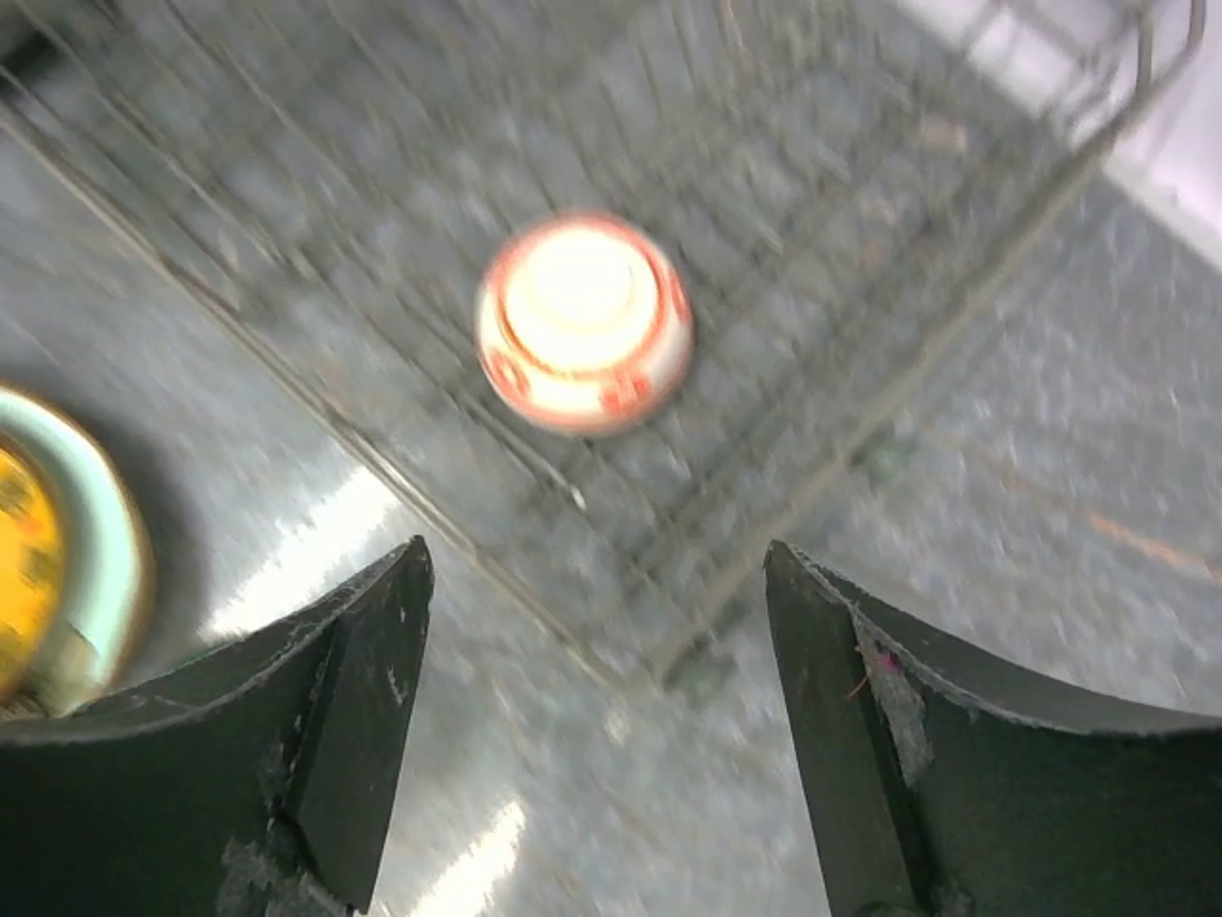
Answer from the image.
Which side of the dish rack located at x=325, y=163 is the red-and-white patterned bowl located at x=583, y=323 on in the image, left or right?
=> right
is the red-and-white patterned bowl located at x=583, y=323 less than 4.7 centimeters across
Answer yes or no.
=> no
In image coordinates, must the dish rack located at x=325, y=163 move up or down to reach the red-and-white patterned bowl located at x=583, y=323?
=> down
